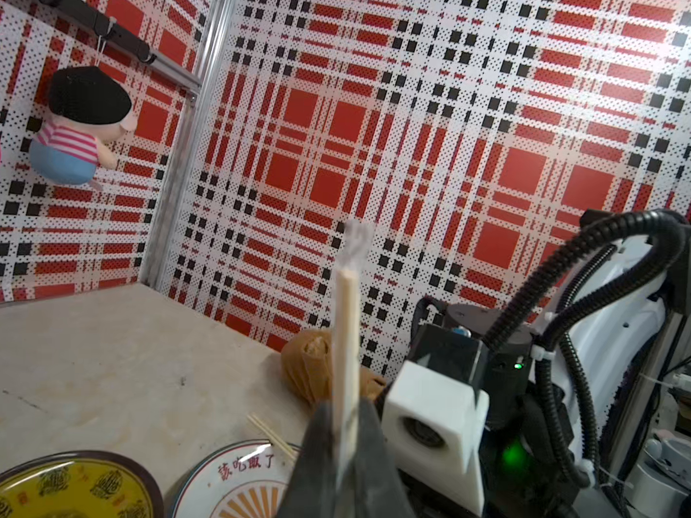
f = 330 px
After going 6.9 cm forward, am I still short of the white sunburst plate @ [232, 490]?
Yes
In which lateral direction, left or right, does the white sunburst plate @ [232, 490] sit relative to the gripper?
Left
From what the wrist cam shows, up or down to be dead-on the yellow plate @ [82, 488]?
Down
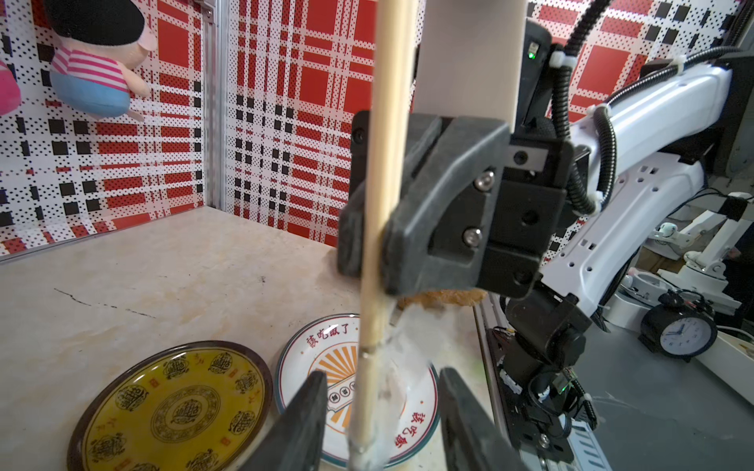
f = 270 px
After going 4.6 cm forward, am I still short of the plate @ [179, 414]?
Yes
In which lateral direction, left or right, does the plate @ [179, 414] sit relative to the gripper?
Left
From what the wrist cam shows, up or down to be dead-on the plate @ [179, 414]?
Down
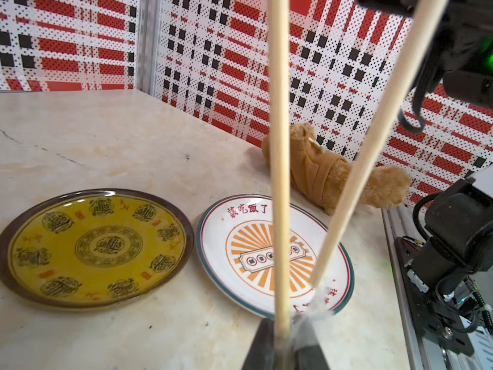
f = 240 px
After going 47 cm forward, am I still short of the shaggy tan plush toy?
No
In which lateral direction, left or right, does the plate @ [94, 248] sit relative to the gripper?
Left
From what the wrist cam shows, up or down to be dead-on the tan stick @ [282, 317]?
Up
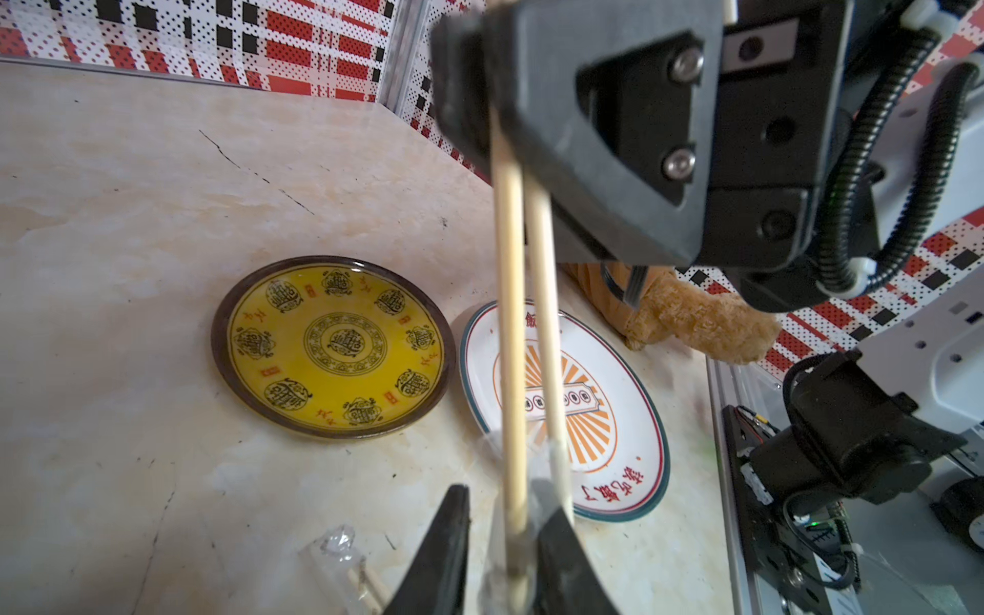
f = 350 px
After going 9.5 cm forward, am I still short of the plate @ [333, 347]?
Yes
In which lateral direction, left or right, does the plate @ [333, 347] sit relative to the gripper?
Left
